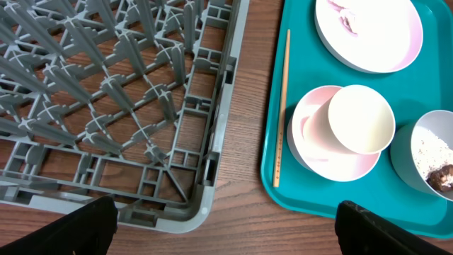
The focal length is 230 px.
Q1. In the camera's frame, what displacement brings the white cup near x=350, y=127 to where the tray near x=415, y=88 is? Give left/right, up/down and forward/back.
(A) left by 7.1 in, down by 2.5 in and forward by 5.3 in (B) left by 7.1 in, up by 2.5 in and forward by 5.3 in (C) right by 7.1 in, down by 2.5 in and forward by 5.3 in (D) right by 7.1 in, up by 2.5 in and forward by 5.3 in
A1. D

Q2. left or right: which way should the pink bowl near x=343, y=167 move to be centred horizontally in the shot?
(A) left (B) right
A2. A

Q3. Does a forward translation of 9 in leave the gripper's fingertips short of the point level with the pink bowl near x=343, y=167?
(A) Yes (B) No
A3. B

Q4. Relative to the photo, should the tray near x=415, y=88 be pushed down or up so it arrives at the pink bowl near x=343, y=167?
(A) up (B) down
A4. B

